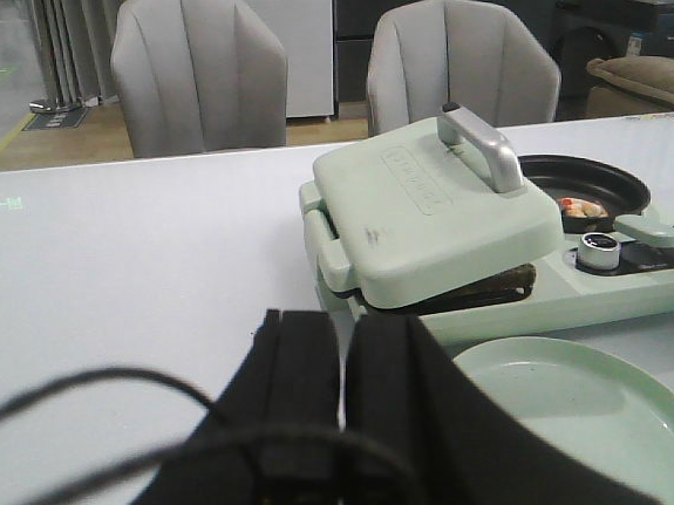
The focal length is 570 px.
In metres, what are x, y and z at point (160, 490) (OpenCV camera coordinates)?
(-0.020, 0.027, 0.069)

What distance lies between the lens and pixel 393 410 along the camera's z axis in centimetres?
9.1

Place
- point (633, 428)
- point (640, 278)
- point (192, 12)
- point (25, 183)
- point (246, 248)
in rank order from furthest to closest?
point (192, 12) → point (25, 183) → point (246, 248) → point (640, 278) → point (633, 428)

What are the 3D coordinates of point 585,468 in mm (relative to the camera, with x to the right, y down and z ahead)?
(29, 25, 69)

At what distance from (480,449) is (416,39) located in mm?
1430

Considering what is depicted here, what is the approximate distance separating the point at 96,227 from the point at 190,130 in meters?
1.075

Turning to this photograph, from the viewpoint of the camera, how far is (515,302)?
1.496ft

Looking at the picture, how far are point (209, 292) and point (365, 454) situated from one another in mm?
522

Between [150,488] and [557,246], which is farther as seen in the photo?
[557,246]

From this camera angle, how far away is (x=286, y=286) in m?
0.590

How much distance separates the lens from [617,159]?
874 millimetres

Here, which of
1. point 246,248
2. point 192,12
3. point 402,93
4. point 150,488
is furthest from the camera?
point 192,12

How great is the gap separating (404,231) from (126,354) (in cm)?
26.1

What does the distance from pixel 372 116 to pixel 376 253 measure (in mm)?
947

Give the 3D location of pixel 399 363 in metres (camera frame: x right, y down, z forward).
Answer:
(0.011, 0.019, 0.102)

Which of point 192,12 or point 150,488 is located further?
point 192,12

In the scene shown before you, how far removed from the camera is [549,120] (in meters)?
1.365

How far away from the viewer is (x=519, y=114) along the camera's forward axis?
140.0 centimetres

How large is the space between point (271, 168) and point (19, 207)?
0.337 m

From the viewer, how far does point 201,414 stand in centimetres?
44.3

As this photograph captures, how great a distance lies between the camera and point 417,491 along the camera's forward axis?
0.078 meters

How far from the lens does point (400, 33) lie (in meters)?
1.365

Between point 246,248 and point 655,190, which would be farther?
point 655,190
